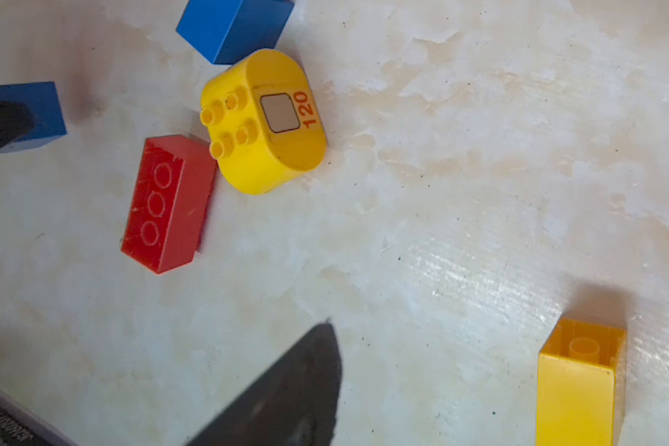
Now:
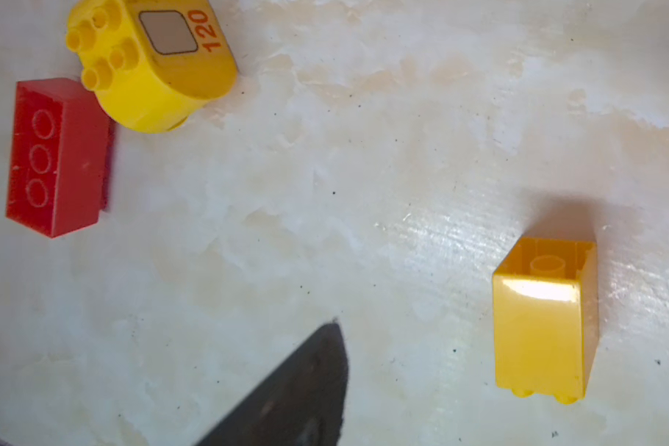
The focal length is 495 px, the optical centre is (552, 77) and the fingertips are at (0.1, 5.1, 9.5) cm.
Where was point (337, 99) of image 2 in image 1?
[410, 178]
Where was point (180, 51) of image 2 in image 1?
[287, 129]
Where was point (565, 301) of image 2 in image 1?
[600, 382]
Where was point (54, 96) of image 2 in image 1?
[175, 153]
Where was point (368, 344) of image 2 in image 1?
[417, 398]
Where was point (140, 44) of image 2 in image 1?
[260, 124]
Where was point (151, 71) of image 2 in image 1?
[266, 147]
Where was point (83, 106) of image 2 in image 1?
[197, 164]
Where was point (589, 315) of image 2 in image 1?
[618, 396]
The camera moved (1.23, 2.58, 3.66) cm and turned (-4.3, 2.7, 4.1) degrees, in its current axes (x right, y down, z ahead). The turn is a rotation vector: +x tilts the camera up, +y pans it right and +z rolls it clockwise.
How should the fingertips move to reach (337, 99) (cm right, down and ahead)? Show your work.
Same point in image 1: (410, 178)
Lens distortion: small
With the camera's turn undone = (410, 178) rotated by (4.3, -2.7, -4.1) degrees = (393, 152)
Disparity in x = 393 − 337 = 56 px
Pixels from centre = 393 − 552 = -159 px
Depth = (focal length × move right − pixels from centre × move ahead) ÷ disparity = (495 × 1.23 − (-159) × 3.66) ÷ 56 = (608.85 − (-581.94)) ÷ 56 = 1190.79 ÷ 56 = 21.3 cm
Right of the camera = (x − centre x) × depth ÷ focal length = (337 − 552) × 21.3 ÷ 495 = -9.3 cm
Down from the camera = (y − centre y) × depth ÷ focal length = (99 − 77) × 21.3 ÷ 495 = 0.9 cm
From the fingertips = (right, down, depth) − fingertips = (-9.3, 0.9, 21.3) − (0.1, 5.1, 9.5) = (-9.4, -4.2, 11.8) cm
Is that point where the fingertips would close? no
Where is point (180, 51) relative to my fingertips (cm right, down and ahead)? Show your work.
Same point in image 1: (287, 129)
Lens distortion: small
With the camera's turn undone = (287, 129) rotated by (4.3, -2.7, -4.1) degrees = (261, 113)
Disparity in x = 261 − 180 = 81 px
Pixels from centre = 261 − 552 = -291 px
Depth = (focal length × move right − pixels from centre × move ahead) ÷ disparity = (495 × 1.23 − (-291) × 3.66) ÷ 81 = (608.85 − (-1065.06)) ÷ 81 = 1673.91 ÷ 81 = 20.7 cm
Right of the camera = (x − centre x) × depth ÷ focal length = (180 − 552) × 20.7 ÷ 495 = -15.6 cm
Down from the camera = (y − centre y) × depth ÷ focal length = (51 − 77) × 20.7 ÷ 495 = -1.1 cm
From the fingertips = (right, down, depth) − fingertips = (-15.6, -1.1, 20.7) − (0.1, 5.1, 9.5) = (-15.7, -6.2, 11.2) cm
Is that point where the fingertips would close? no
